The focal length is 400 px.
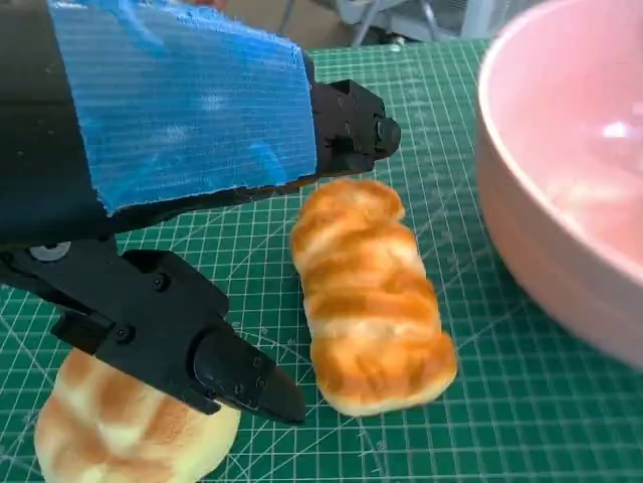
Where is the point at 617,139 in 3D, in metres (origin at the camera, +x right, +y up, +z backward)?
(0.170, 0.060, -0.222)

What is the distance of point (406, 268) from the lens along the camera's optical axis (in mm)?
174

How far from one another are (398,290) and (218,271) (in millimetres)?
108

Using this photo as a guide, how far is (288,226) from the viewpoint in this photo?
0.239m

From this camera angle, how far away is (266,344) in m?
0.198

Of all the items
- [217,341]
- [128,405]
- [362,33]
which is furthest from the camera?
[362,33]

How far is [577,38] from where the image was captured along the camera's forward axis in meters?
0.195

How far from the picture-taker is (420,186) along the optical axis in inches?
9.90

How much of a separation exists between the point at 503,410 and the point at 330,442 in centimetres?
7.8

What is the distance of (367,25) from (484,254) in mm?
1073

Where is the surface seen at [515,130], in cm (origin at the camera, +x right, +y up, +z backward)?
(9.9, 5.7, -19.7)

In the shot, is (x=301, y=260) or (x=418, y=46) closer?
(x=301, y=260)

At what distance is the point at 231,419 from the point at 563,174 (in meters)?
0.213

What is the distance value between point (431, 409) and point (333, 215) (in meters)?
0.099

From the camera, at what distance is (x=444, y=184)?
251mm

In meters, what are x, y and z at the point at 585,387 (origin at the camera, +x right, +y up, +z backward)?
(0.120, -0.065, -0.177)

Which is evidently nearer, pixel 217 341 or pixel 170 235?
pixel 217 341

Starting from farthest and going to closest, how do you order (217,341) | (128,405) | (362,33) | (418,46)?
(362,33) → (418,46) → (128,405) → (217,341)

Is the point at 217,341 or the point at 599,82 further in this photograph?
the point at 599,82

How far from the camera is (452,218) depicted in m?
0.236

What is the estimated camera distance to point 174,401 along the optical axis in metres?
0.144

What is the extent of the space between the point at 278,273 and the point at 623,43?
219 mm

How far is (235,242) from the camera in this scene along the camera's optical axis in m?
0.235
